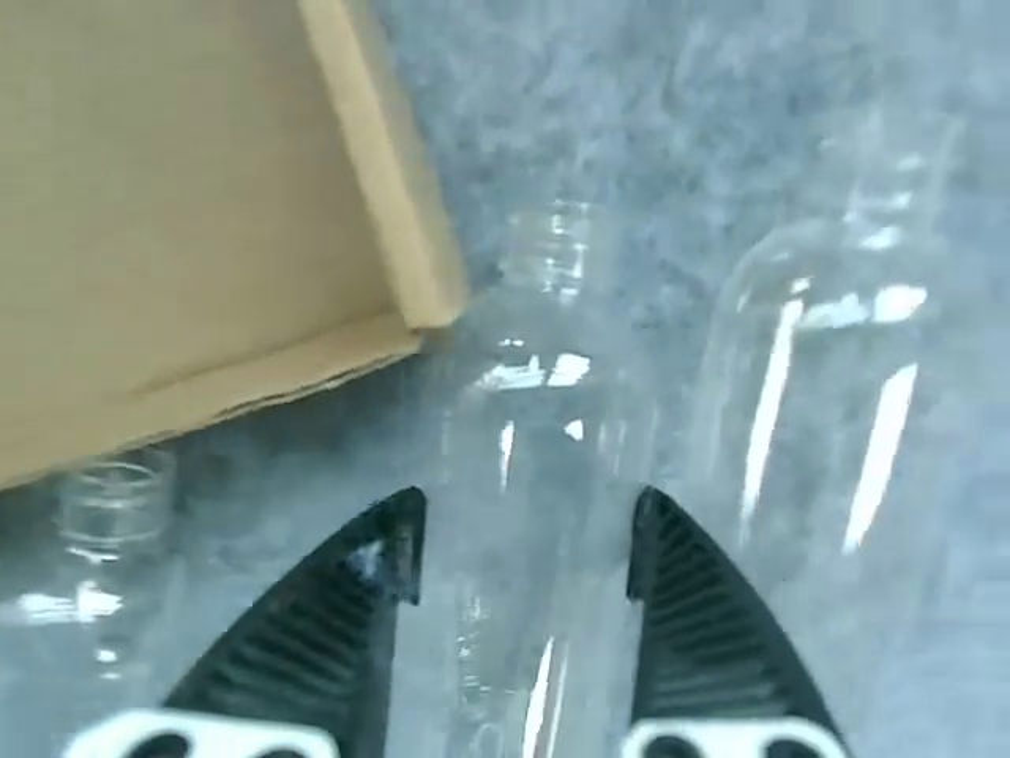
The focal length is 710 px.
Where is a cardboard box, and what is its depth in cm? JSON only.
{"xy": [226, 236], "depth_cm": 13.5}
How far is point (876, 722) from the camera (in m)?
0.162
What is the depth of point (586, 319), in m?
0.141
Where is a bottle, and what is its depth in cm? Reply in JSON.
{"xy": [822, 427], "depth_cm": 14.4}
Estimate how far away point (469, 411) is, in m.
0.145
